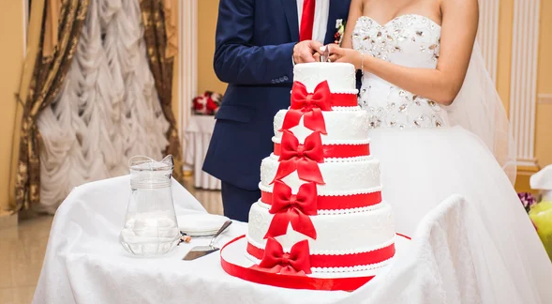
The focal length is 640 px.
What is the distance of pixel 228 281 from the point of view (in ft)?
4.73

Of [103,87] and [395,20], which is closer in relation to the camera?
[395,20]

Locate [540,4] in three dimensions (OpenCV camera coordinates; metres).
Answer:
(3.51, -1.96, 8.49)

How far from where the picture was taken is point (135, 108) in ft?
26.3

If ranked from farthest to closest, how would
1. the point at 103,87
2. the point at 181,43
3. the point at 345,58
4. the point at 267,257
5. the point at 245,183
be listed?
the point at 181,43
the point at 103,87
the point at 245,183
the point at 345,58
the point at 267,257

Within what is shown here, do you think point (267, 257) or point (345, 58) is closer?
point (267, 257)

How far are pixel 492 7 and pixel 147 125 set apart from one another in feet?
16.0

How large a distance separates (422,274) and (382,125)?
4.10 ft

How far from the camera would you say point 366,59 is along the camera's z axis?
2.24 m

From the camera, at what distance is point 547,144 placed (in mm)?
8651

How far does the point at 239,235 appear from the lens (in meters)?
1.89

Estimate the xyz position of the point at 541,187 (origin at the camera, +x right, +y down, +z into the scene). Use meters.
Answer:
(1.92, 0.25, 4.61)

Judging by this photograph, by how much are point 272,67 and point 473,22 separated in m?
0.76

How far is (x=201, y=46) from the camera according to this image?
34.2 ft

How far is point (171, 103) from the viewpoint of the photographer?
9.22 metres

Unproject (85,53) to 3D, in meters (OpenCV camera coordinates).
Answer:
(-2.14, -1.10, 7.20)

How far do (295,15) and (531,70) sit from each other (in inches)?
272

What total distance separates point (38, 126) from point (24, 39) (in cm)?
89

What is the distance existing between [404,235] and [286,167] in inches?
25.8

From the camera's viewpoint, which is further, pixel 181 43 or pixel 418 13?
pixel 181 43

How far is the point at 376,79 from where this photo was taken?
8.05ft

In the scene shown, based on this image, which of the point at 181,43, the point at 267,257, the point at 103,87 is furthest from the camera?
the point at 181,43

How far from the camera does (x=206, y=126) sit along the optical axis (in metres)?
8.91
